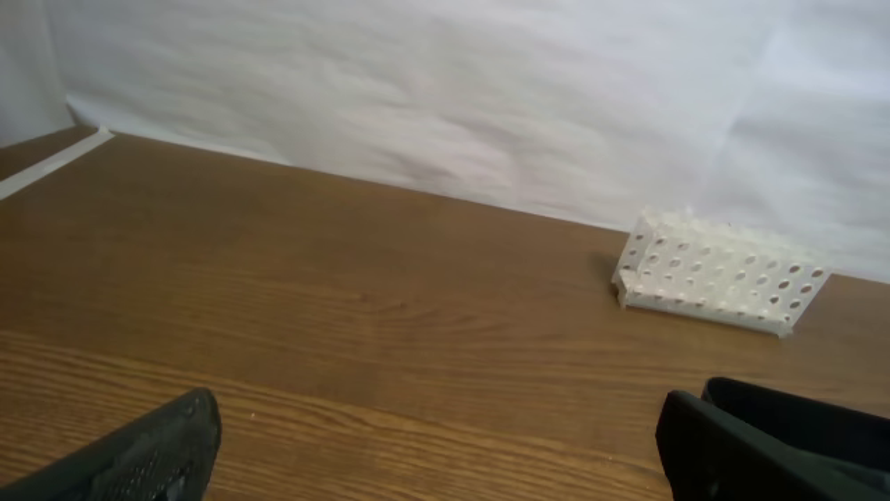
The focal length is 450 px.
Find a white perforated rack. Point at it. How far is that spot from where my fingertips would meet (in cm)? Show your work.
Where the fingertips would meet: at (436, 418), depth ≈ 9.6 cm
White perforated rack: at (705, 270), depth ≈ 45.3 cm
Ahead = object depth - fingertip depth = 45.3 - 9.6 = 35.7 cm
Right of the fingertips ≈ 27.3 cm
Down from the fingertips ≈ -1.7 cm
Distance = √(ahead² + right² + down²) = √(35.7² + 27.3² + (-1.7)²) = 45.0 cm
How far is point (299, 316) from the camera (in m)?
0.382
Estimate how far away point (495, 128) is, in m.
0.584
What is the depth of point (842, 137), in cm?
54.8
